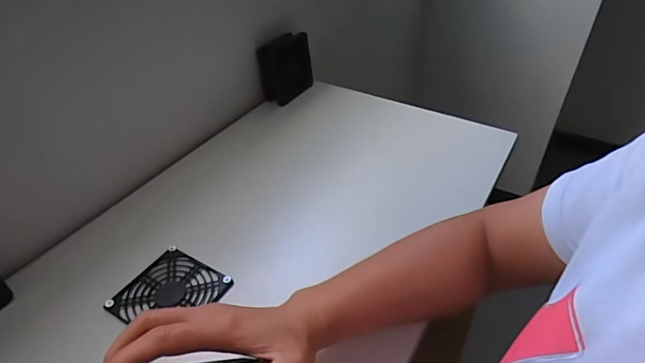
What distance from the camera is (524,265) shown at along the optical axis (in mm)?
378

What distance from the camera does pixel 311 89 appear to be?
0.750 m

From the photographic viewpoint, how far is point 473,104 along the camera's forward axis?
159.6 centimetres

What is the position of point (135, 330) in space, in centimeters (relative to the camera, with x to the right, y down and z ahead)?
(-12.3, 9.8, 27.8)

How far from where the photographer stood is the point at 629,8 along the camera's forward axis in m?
1.365

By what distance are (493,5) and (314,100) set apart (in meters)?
0.815

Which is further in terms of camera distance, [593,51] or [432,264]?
[593,51]

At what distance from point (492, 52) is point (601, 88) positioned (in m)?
0.509

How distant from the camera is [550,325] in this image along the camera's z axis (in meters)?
0.268

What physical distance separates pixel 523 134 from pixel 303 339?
162.0cm

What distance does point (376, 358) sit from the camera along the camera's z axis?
37.3 centimetres

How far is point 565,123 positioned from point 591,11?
18.30 inches

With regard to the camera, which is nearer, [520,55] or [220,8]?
[220,8]

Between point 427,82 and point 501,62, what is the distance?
0.263 meters

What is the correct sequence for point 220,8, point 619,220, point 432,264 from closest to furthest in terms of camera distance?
point 619,220 → point 432,264 → point 220,8

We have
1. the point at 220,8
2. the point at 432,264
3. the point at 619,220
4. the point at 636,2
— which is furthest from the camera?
the point at 636,2

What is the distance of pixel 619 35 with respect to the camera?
4.680 feet

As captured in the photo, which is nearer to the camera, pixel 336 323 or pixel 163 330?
pixel 163 330

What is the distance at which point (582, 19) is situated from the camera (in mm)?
1350

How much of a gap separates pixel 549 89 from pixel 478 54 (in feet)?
1.164

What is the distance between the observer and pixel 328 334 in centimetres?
33.4

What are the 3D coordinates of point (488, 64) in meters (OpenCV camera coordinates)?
(0.569, -0.402, 1.453)

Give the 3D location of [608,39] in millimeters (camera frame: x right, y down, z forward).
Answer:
(970, -482, 1435)
